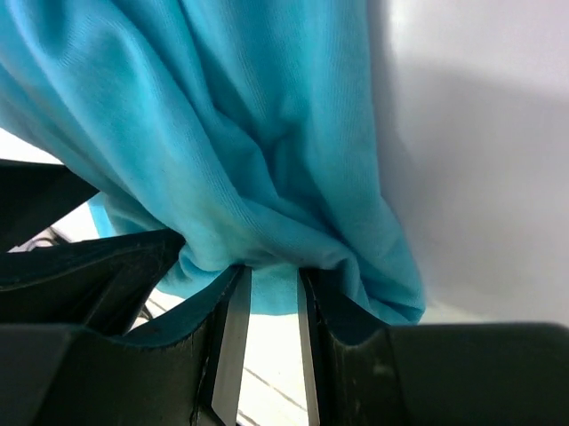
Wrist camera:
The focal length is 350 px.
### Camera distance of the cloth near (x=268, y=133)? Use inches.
about 4.6 in

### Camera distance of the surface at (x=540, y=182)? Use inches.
about 3.0 in

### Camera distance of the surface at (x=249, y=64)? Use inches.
about 4.0 in

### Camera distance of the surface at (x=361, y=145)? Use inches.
about 4.0 in

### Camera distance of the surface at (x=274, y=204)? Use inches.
about 4.9 in

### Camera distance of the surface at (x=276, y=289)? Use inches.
about 5.9 in

